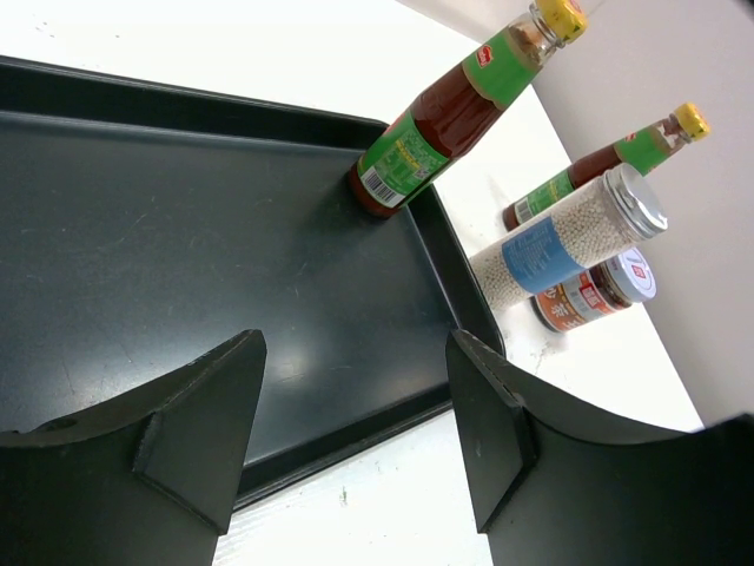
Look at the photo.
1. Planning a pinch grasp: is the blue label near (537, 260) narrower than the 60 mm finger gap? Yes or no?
Yes
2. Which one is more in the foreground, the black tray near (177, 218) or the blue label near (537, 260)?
The black tray, it seems.
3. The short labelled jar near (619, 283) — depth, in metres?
Roughly 0.399 m from the viewpoint.
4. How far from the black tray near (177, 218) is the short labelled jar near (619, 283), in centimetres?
About 35.8 cm apart.
